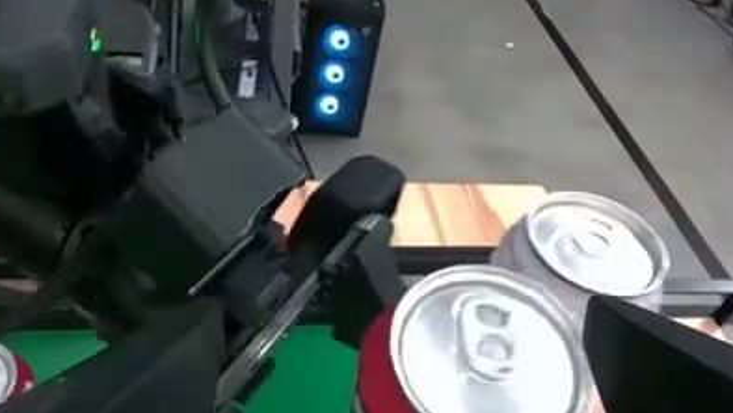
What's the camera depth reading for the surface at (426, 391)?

Its depth is about 5.6 inches.

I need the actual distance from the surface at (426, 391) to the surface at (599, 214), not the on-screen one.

roughly 5.2 inches

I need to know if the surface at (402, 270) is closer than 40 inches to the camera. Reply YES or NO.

YES

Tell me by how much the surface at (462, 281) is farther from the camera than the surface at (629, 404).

About 2.6 inches further away.

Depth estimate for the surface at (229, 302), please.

Around 8.0 inches.

